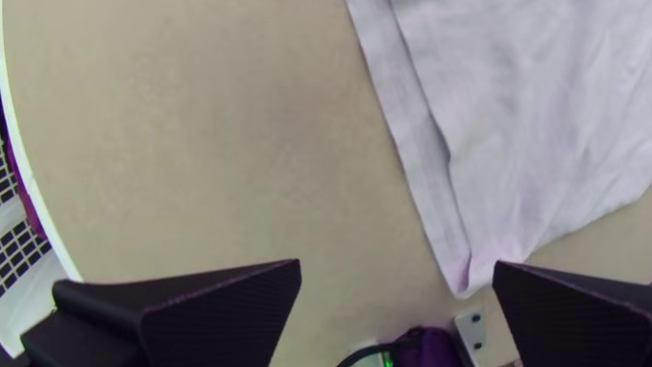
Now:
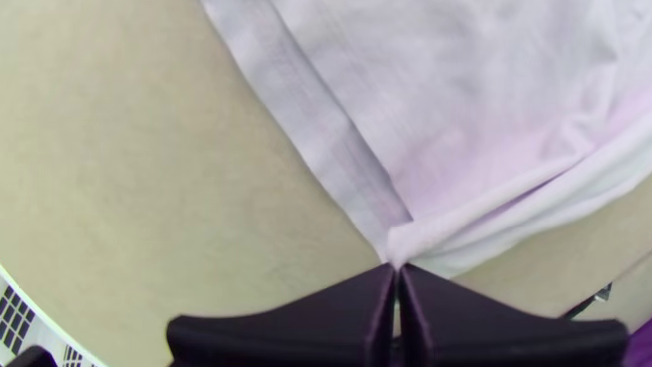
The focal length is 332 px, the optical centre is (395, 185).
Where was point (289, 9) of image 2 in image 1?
[406, 23]
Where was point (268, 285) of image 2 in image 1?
[325, 246]
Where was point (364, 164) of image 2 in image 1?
[432, 147]
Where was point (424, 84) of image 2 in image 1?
[483, 95]
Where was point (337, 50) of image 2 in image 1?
[432, 59]
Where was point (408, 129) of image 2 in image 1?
[468, 125]
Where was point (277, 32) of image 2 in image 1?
[395, 37]
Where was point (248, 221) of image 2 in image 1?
[331, 178]
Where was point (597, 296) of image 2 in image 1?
hidden
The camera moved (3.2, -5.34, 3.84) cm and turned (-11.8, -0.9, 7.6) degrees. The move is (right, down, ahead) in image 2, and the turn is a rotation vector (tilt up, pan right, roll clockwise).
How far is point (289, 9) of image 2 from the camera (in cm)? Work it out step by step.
Same point in image 1: (406, 23)
Lens distortion: too large to triangulate
Depth by eye ~ 10.0 cm
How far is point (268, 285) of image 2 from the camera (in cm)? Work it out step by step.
Same point in image 1: (325, 246)
Lens distortion: too large to triangulate
Depth by eye ~ 16.6 cm
